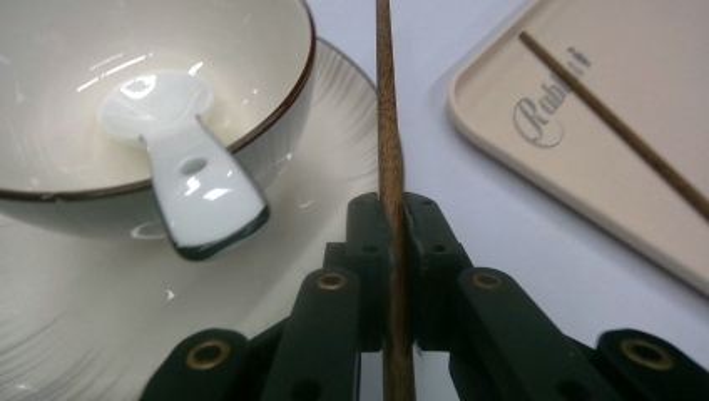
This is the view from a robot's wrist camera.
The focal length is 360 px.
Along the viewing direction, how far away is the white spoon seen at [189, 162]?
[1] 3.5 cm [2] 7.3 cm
2
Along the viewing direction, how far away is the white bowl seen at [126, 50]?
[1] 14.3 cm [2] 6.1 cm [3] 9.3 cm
1
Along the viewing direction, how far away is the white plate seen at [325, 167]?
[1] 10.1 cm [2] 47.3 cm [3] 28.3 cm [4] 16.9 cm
4
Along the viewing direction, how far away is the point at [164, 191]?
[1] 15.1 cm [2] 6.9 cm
2
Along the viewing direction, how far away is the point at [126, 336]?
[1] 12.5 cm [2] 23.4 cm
1
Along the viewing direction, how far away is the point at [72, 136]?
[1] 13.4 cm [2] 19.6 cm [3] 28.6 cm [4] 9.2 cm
1
